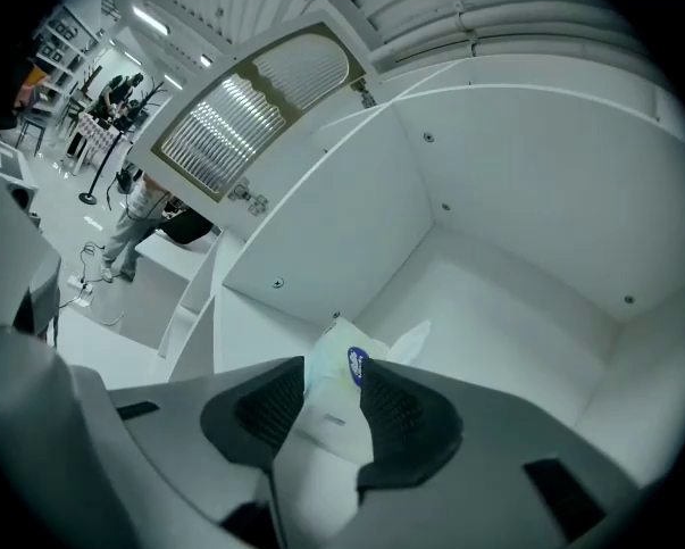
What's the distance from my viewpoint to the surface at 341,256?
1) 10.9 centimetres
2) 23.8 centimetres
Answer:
2)
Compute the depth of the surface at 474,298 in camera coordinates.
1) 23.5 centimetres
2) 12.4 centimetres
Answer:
1)
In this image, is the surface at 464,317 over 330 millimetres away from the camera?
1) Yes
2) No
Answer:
2)
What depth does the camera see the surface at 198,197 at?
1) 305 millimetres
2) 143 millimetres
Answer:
1)
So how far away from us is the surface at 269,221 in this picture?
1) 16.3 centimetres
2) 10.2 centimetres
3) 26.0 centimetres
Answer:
1)
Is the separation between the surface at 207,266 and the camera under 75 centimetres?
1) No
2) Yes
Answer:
2)
